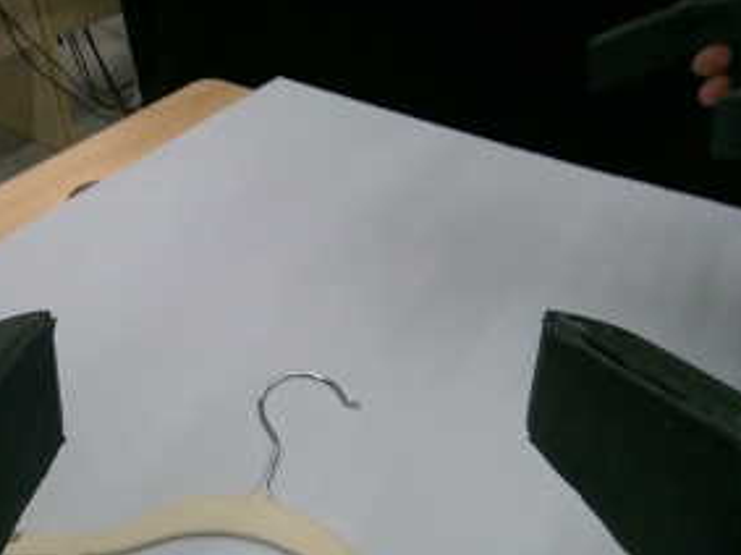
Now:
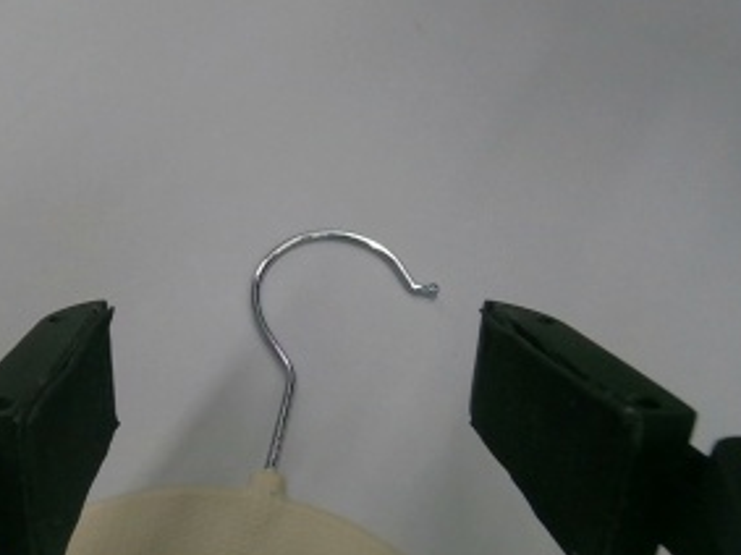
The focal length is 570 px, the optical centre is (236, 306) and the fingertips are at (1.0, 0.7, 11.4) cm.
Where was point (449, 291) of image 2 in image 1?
[367, 406]
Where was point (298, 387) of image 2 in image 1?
[282, 450]
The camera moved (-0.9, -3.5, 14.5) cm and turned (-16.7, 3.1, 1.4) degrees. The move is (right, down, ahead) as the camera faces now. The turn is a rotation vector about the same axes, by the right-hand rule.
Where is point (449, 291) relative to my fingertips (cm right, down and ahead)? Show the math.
Match in image 1: (367, 406)
Lens distortion: small
Without the rotation = (367, 406) rotated by (16.7, -3.1, -1.4) degrees = (334, 236)
Parallax in x = 334 - 449 = -115 px
Pixels from centre = 334 - 236 = 98 px
Depth = (focal length · move right - pixels from centre · move ahead) / parallax = (570 · (-0.9) - 98 · 14.5) / (-115) = (-513 - 1421) / (-115) = -1934 / (-115) = 16.8 cm
Right of the camera = (x - centre x) · depth / focal length = (449 - 236) · 16.8 / 570 = 6.3 cm
Down from the camera = (y - centre y) · depth / focal length = (291 - 306) · 16.8 / 570 = -0.4 cm
Offset = (right, down, depth) - fingertips = (6.3, -0.4, 16.8) - (1.0, 0.7, 11.4) = (5.3, -1.1, 5.4) cm
Would the fingertips close on that exact spot? no
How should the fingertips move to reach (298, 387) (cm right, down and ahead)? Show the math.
Match in image 1: (282, 450)
Lens distortion: small
Without the rotation = (282, 450) rotated by (16.7, -3.1, -1.4) degrees = (251, 280)
Parallax in y = 280 - 387 = -107 px
Pixels from centre = 280 - 306 = -26 px
Depth = (focal length · move down - pixels from centre · move ahead) / parallax = (570 · (-3.5) - (-26) · 14.5) / (-107) = (-1995 - (-377)) / (-107) = -1618 / (-107) = 15.1 cm
Right of the camera = (x - centre x) · depth / focal length = (298 - 236) · 15.1 / 570 = 1.6 cm
Down from the camera = (y - centre y) · depth / focal length = (387 - 306) · 15.1 / 570 = 2.1 cm
Offset = (right, down, depth) - fingertips = (1.6, 2.1, 15.1) - (1.0, 0.7, 11.4) = (0.6, 1.4, 3.7) cm
Would the fingertips close on that exact spot? no
